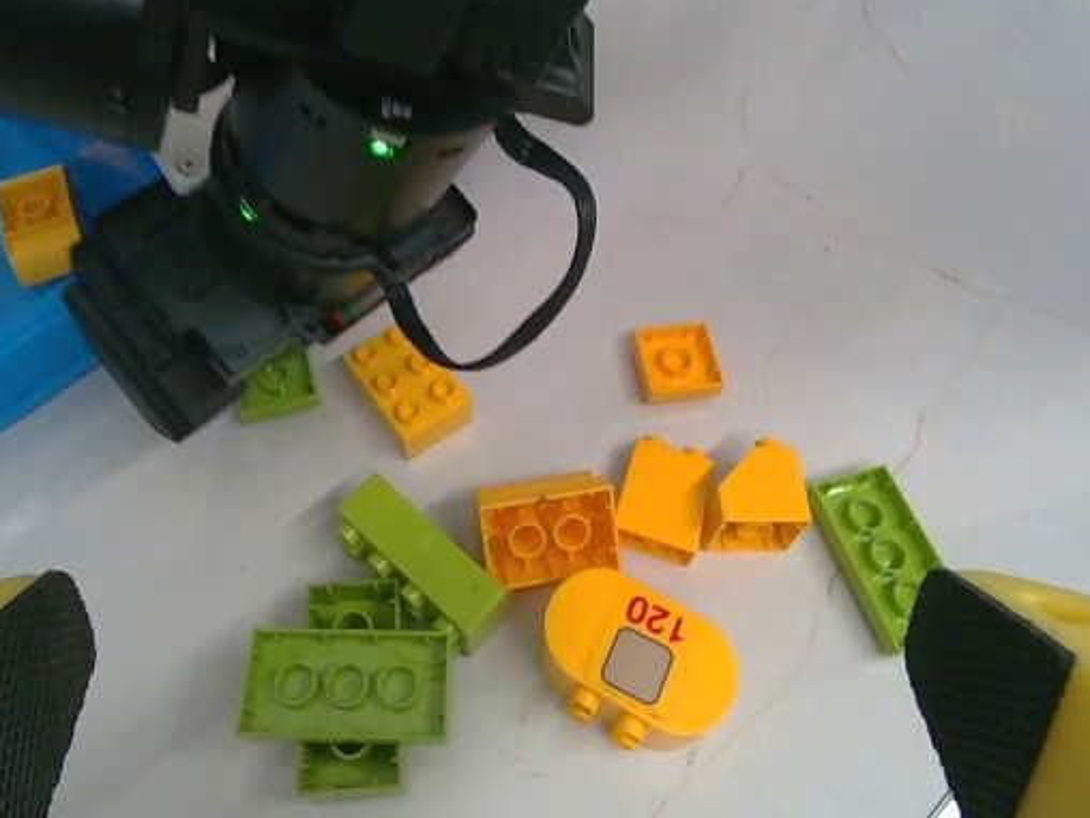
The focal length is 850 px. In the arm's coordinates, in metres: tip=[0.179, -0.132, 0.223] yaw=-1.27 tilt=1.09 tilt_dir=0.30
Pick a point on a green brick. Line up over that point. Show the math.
Green brick: at (882, 550)
Spot straight below the gripper: below the picture
Error right in the picture: about 0.144 m
Error up in the picture: about 0.084 m
Picture right, in the arm's axes = (cos(yaw), sin(yaw)) = (cos(-1.27), sin(-1.27)) = (0.296, -0.955)
Picture up, in the arm's axes = (-sin(yaw), cos(yaw)) = (0.955, 0.296)
Move = error right * picture right + error up * picture up = 0.144 * (0.296, -0.955) + 0.084 * (0.955, 0.296) = (0.123, -0.113) m
Goal = tip + move = (0.179, -0.132) + (0.123, -0.113) = (0.302, -0.245) m
Distance to move = sqrt(0.123^2 + (-0.113)^2) = 0.167 m
Lined up to begin with (within 0.02 m)? 0.167 >= 0.02, so no
